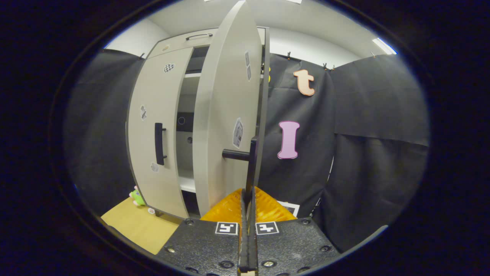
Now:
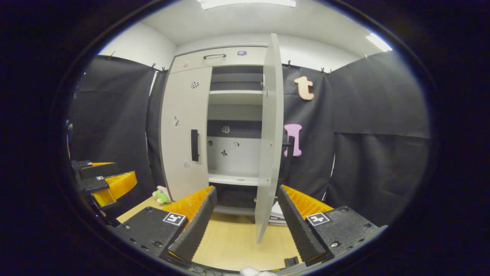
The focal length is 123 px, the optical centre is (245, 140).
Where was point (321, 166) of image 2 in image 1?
[318, 170]
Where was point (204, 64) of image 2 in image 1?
[185, 45]
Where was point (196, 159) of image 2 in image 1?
[162, 162]
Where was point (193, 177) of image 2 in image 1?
[163, 183]
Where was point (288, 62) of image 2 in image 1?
[288, 54]
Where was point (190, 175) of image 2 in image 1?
[160, 180]
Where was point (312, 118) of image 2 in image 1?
[312, 116]
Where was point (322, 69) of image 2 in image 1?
[324, 65]
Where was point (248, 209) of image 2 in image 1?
hidden
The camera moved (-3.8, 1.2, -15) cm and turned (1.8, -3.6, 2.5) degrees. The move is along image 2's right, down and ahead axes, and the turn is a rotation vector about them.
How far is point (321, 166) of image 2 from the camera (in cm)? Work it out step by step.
Match in image 1: (318, 170)
Lens distortion: too large to triangulate
Depth by eye ≈ 104.7 cm
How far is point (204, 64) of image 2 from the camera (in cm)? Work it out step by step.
Match in image 1: (185, 45)
Lens distortion: too large to triangulate
Depth by eye ≈ 47.9 cm
